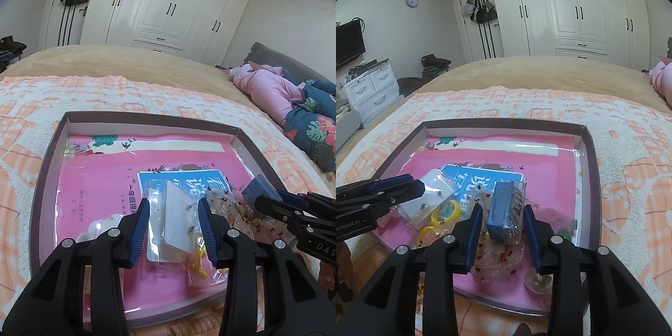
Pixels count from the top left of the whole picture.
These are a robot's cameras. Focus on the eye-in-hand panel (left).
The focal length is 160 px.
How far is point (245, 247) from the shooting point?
62 millimetres

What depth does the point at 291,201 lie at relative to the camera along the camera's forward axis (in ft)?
0.46

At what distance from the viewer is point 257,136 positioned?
1.196ft

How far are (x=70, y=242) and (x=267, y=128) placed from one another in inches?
24.10

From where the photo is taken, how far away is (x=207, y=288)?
113mm

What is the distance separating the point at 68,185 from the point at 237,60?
2.79 m

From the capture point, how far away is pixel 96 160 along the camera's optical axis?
0.18 m

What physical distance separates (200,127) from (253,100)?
0.73m

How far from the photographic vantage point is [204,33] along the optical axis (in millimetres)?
1793

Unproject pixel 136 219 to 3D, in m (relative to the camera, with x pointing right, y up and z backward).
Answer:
(-0.019, -0.031, -0.091)

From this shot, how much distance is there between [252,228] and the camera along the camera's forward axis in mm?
141

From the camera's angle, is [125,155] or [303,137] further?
[303,137]

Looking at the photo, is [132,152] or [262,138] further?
[262,138]

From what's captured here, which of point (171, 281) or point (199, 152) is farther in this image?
point (199, 152)

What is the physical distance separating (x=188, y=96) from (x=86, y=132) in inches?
12.35

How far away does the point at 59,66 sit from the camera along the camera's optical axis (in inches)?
15.64

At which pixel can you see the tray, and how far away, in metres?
(44, 181), 0.111 metres

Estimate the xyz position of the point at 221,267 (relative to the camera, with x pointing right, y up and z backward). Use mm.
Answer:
(25, -47, -62)

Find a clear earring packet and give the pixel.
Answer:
(173, 224)
